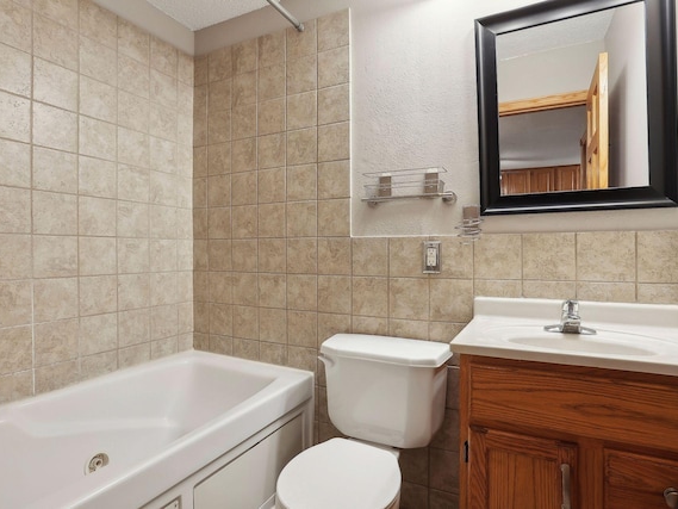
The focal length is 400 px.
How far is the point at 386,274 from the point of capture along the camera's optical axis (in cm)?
175

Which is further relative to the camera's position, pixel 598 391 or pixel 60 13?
pixel 60 13

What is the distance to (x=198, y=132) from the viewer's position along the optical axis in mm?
2268

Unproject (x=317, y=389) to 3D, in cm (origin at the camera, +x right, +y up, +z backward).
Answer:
(-10, -64, -191)

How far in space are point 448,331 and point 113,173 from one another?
167cm

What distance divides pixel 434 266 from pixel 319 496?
93cm

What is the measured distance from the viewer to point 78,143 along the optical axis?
5.62 ft

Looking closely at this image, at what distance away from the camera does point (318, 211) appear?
190cm

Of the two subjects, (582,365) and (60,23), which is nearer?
(582,365)

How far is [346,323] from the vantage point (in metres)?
1.84

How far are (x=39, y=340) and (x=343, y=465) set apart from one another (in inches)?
50.7

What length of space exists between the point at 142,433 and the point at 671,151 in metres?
2.34

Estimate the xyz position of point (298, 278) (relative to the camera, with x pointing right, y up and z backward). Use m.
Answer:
(-0.20, -0.12, -1.95)

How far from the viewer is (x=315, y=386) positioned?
1912 mm

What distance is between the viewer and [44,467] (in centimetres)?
143

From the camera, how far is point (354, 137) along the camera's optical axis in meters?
1.85

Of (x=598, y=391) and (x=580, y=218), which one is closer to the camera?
(x=598, y=391)

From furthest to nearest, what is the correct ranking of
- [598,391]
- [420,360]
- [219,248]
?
[219,248] > [420,360] > [598,391]

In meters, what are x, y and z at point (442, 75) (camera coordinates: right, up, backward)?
(0.43, 0.74, -1.67)

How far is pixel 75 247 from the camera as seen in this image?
1.71 meters

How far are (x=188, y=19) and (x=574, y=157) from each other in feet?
6.64

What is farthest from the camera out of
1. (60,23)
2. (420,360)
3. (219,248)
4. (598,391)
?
(219,248)

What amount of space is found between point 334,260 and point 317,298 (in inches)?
8.0
